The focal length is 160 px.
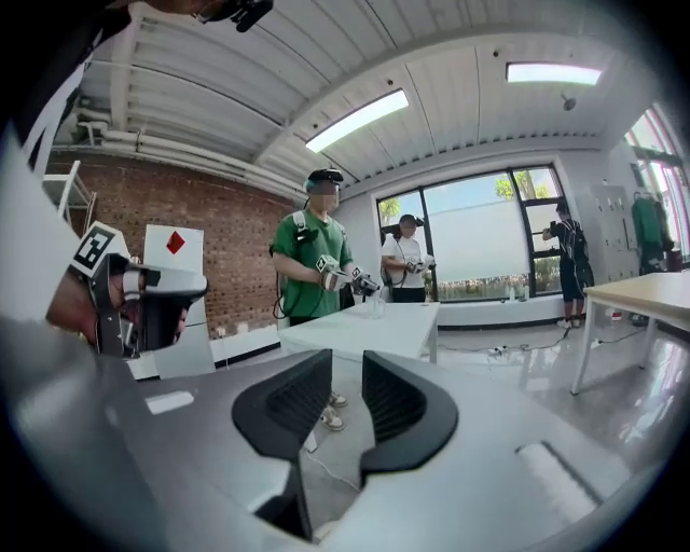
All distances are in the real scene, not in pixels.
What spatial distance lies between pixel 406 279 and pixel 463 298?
60.39 inches

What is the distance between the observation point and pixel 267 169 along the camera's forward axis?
7.327 feet

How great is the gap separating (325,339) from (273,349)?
2124 mm

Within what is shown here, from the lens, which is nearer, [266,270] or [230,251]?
[230,251]

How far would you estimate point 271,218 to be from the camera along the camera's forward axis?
2.401 metres

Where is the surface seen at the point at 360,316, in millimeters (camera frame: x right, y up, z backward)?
(55, -246, -888)

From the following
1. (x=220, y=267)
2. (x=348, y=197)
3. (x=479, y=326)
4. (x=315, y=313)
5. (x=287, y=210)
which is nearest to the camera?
(x=315, y=313)

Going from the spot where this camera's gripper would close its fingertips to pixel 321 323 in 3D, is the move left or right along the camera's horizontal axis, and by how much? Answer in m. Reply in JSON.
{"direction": "left", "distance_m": 0.139}

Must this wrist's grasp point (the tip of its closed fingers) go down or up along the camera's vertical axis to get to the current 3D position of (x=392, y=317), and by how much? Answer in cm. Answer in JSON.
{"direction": "down", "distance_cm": 17.5}

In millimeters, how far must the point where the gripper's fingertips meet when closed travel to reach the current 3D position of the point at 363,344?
433

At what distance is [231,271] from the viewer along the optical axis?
73.48 inches

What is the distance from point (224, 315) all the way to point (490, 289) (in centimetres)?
388.8

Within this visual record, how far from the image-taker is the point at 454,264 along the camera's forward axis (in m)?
2.453

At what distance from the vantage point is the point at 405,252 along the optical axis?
163.5 cm

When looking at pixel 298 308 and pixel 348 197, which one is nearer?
pixel 298 308

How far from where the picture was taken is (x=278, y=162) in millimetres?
2123

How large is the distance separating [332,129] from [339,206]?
2.089 m

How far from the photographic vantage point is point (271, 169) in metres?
2.253

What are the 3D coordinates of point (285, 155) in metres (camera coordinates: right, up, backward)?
(-0.979, 1.743, -2.020)

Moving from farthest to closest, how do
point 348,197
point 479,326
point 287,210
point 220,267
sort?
point 348,197, point 287,210, point 479,326, point 220,267

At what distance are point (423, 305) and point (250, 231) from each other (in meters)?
2.381

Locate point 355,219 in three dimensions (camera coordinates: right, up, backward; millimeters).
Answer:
(91, 1090, -3233)

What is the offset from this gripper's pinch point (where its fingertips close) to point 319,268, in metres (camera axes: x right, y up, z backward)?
(-0.148, 0.071, -0.694)

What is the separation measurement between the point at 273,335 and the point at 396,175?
3370 millimetres

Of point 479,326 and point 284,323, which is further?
point 479,326

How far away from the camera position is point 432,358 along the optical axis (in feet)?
3.046

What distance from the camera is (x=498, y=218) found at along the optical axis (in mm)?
2011
